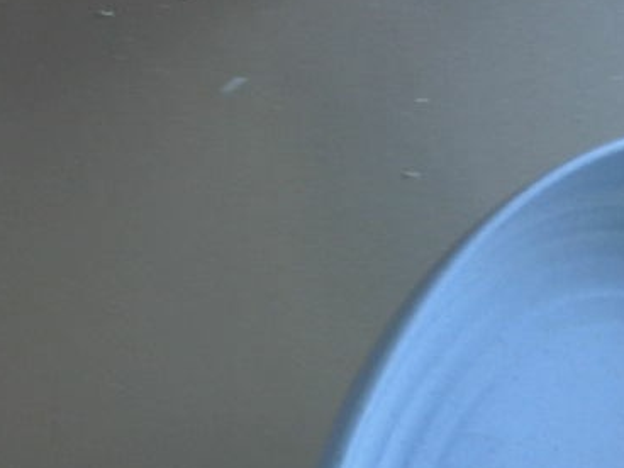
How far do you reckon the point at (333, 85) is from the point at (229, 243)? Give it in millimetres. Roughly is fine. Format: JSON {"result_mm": 69}
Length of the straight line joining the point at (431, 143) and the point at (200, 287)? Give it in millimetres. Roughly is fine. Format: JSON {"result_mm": 104}
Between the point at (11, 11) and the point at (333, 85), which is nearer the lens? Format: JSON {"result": "point at (11, 11)"}
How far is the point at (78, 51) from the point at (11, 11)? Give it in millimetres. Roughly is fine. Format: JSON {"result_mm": 24}
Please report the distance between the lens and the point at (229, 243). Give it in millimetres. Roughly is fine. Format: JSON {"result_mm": 269}
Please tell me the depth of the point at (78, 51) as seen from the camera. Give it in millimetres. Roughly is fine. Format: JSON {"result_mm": 253}
